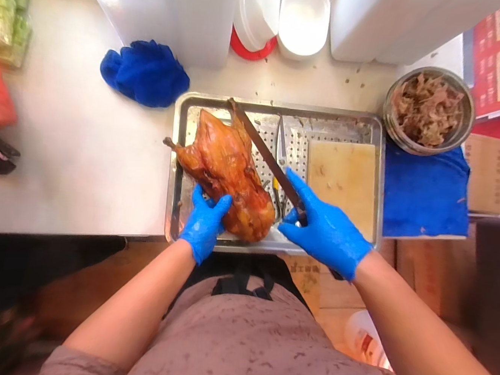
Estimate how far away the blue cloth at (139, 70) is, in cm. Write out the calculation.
Opposite edges: (101, 75), (187, 75)
True size ≈ 18.4 cm
Size in the image = 187 − 101 = 86 px
Focal length ≈ 230 px
Depth = focal length × true size ÷ size in the image = 230 × 18.4 ÷ 86 = 49.2 cm
